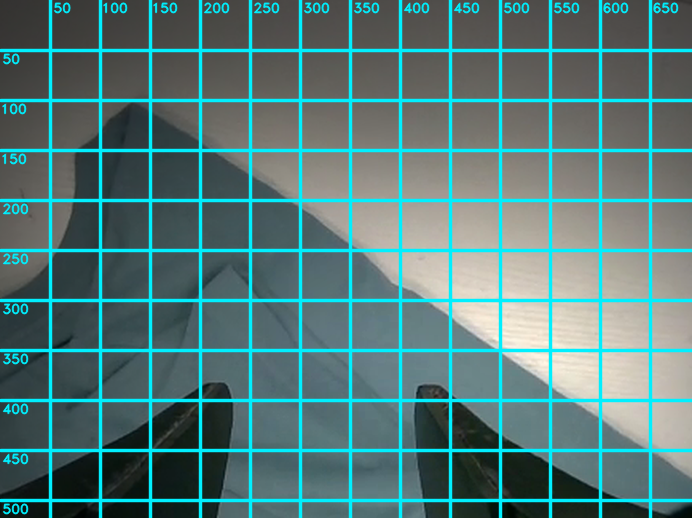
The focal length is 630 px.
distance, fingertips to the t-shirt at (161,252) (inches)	9
